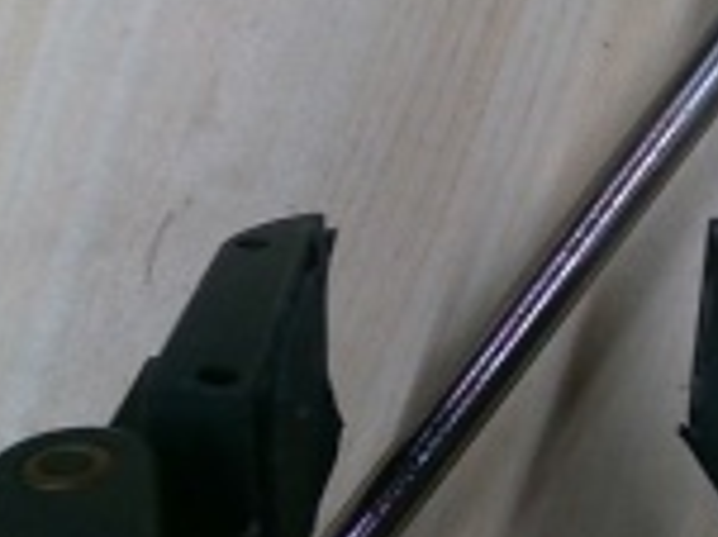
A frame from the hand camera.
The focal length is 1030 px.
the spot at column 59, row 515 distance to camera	6.8 cm
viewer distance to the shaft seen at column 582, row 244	12.2 cm
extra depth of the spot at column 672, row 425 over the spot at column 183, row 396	4.4 cm
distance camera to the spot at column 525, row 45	13.2 cm
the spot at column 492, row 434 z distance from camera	12.3 cm
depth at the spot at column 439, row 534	12.2 cm
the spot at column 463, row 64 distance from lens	13.3 cm
